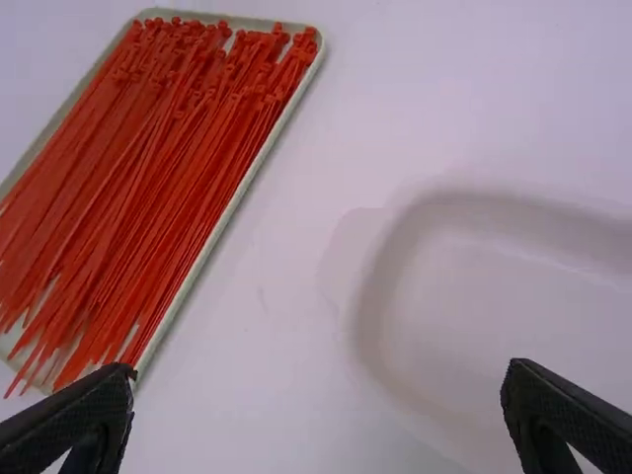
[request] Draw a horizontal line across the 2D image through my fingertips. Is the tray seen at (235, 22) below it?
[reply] No.
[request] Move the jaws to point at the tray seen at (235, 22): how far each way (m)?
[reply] Adjust 0.087 m to the left and 0.103 m up.
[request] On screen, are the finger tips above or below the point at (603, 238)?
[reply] In the 2D image, the finger tips are below the point at (603, 238).
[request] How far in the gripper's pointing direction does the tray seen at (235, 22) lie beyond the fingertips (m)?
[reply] Estimated 0.385 m.
